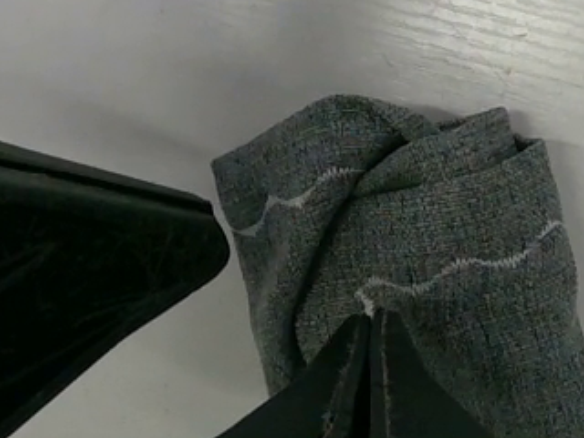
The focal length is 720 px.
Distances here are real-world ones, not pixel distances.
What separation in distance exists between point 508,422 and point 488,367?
0.01 meters

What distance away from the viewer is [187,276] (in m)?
0.15

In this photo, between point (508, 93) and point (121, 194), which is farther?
point (508, 93)

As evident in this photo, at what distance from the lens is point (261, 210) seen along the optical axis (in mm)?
176

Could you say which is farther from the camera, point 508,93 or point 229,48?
point 229,48

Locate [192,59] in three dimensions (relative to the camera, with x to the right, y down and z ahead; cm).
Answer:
(-2.7, -4.4, 20.7)

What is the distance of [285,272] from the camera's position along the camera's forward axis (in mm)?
170

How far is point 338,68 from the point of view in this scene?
0.619 feet

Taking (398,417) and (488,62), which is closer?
(398,417)

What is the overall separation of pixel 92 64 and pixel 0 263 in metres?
0.11

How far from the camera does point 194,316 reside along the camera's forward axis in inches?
8.82

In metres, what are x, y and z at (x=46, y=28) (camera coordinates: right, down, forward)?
(-0.072, -0.056, 0.227)

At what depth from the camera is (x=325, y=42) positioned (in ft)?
0.62

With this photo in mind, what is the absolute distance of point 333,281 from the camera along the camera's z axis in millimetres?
170

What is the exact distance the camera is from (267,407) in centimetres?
9.6

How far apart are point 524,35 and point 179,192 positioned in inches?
3.46

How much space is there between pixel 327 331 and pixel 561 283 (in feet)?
0.18

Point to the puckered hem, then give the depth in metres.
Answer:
[431,252], 0.158 metres
